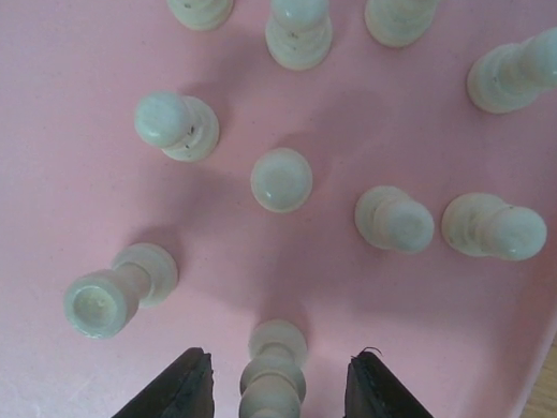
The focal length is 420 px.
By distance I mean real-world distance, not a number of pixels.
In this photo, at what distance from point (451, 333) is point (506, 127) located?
0.183 ft

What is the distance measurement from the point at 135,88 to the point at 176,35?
0.056ft

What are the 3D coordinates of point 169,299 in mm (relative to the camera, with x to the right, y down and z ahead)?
(-30, 25, 115)

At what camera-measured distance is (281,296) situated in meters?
0.113

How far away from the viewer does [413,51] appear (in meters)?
0.106

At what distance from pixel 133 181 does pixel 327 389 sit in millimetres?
78

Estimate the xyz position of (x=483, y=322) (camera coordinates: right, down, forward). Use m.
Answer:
(0.055, 0.030, 0.111)

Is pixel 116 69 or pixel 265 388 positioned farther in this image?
pixel 116 69

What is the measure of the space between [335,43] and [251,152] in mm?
34

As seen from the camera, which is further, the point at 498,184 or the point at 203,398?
the point at 498,184

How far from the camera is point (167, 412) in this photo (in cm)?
6.1

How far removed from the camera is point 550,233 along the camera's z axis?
0.349ft

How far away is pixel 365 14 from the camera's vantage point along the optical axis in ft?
0.341

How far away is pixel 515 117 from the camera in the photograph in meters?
0.106

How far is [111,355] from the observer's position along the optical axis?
0.384 ft

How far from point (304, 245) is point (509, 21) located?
0.075m

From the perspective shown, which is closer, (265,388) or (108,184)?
(265,388)

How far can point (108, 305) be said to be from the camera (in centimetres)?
8.4

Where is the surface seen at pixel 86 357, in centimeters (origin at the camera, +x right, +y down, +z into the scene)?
(-5.5, 4.2, 11.7)

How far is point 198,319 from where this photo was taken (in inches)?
4.52

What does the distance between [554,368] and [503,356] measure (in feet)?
0.061
